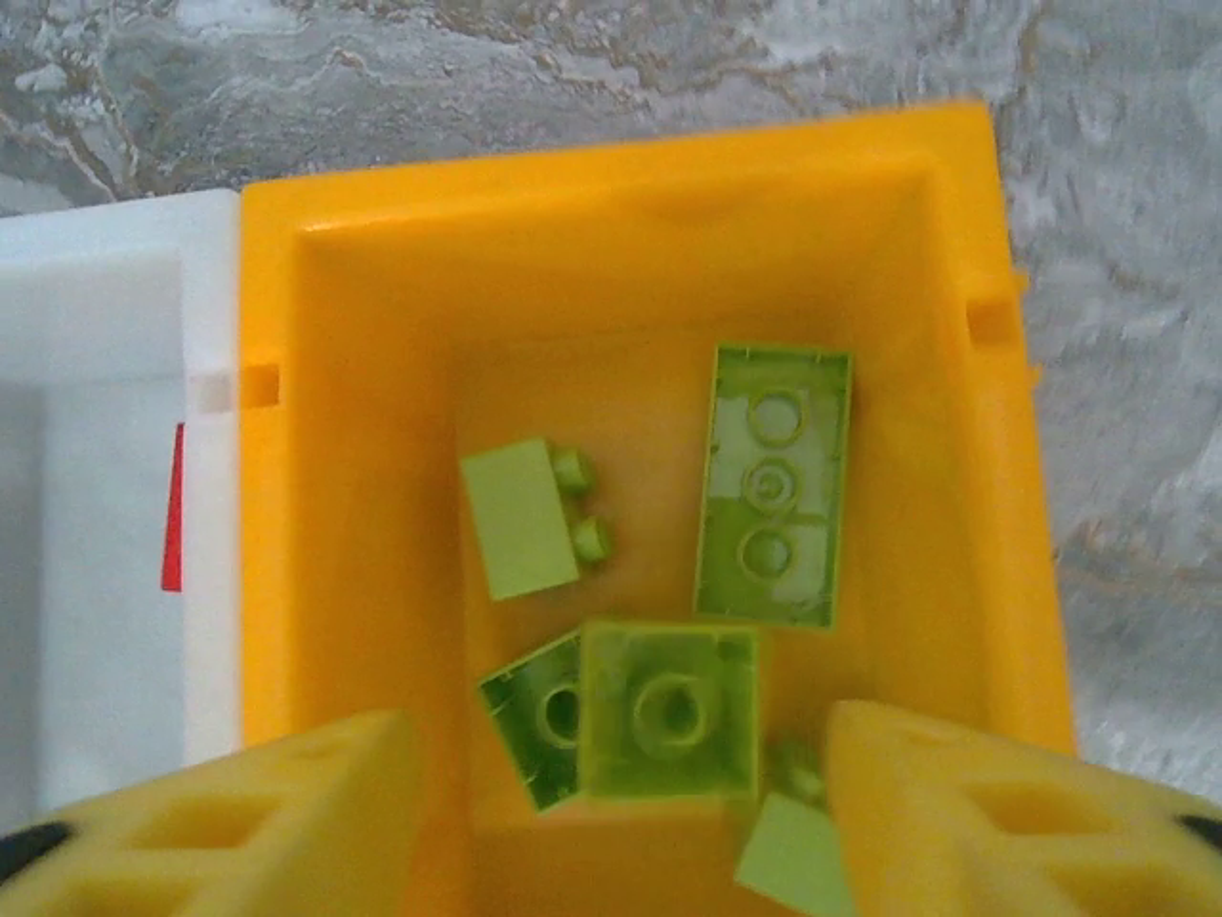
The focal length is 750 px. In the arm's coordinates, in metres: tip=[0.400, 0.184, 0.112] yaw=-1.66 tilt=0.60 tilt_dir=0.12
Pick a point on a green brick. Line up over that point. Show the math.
Green brick: pixel (669, 713)
Going straight down, the gripper lands at: (662, 674)
Gap right in the picture ≈ 0.001 m
Gap up in the picture ≈ -0.008 m
Picture right, in the arm's axes = (cos(yaw), sin(yaw)) = (cos(-1.66), sin(-1.66)) = (-0.089, -0.996)
Picture up, in the arm's axes = (-sin(yaw), cos(yaw)) = (0.996, -0.089)
Move = gap right × picture right + gap up × picture up = 0.001 × (-0.089, -0.996) + (-0.008) × (0.996, -0.089) = (-0.008, 0.000) m
Goal = tip + move = (0.400, 0.184) + (-0.008, 0.000) = (0.392, 0.184) m
Distance to move = √((-0.008)² + 0.000²) = 0.008 m
Already lined up (within 0.02 m)? 0.008 < 0.02, so yes
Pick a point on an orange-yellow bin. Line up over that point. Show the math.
Orange-yellow bin: pixel (344, 230)
Going straight down, the gripper lands at: (662, 674)
Gap right in the picture ≈ -0.045 m
Gap up in the picture ≈ 0.076 m
Picture right, in the arm's axes = (cos(yaw), sin(yaw)) = (cos(-1.66), sin(-1.66)) = (-0.089, -0.996)
Picture up, in the arm's axes = (-sin(yaw), cos(yaw)) = (0.996, -0.089)
Move = gap right × picture right + gap up × picture up = -0.045 × (-0.089, -0.996) + 0.076 × (0.996, -0.089) = (0.080, 0.038) m
Goal = tip + move = (0.400, 0.184) + (0.080, 0.038) = (0.480, 0.222) m
Distance to move = √(0.080² + 0.038²) = 0.089 m
Already lined up (within 0.02 m)? 0.089 ≥ 0.02, so no
